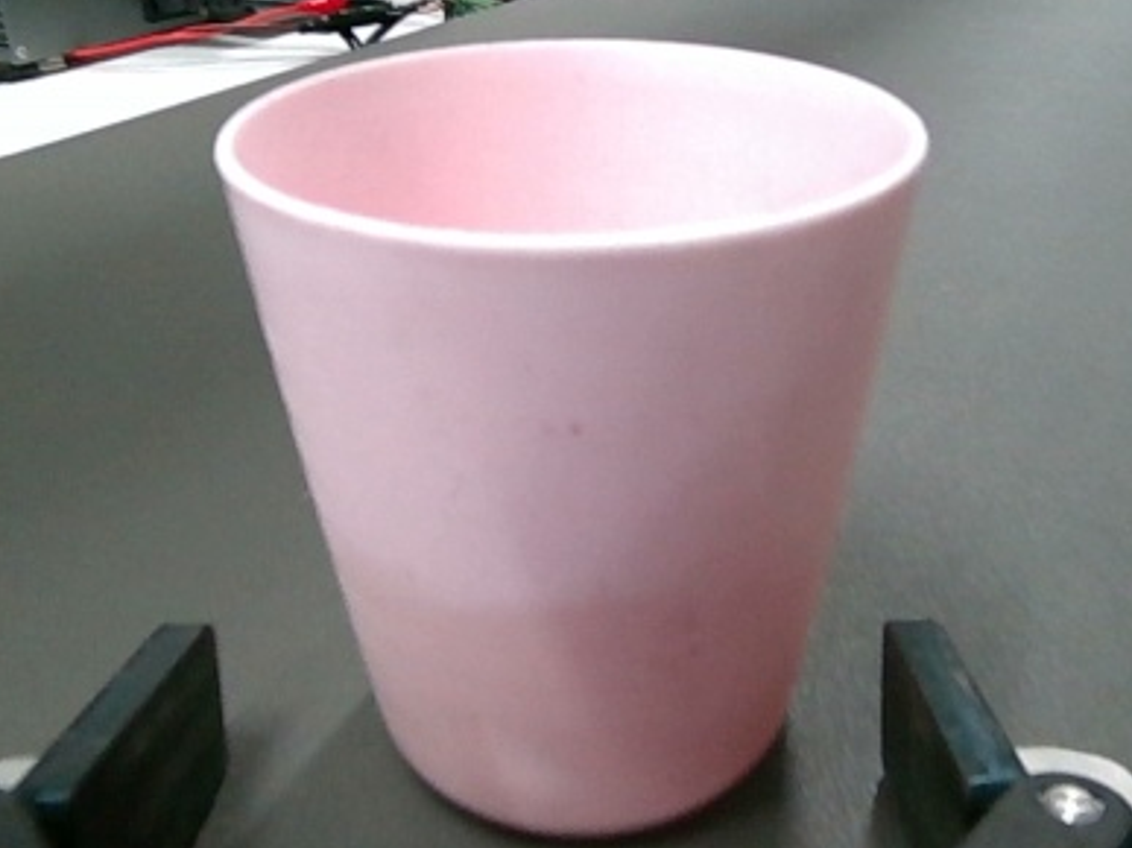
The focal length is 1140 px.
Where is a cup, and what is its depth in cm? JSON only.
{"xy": [571, 282], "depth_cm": 9.5}
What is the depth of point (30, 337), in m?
0.262
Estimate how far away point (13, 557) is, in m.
0.187
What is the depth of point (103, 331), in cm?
26.5
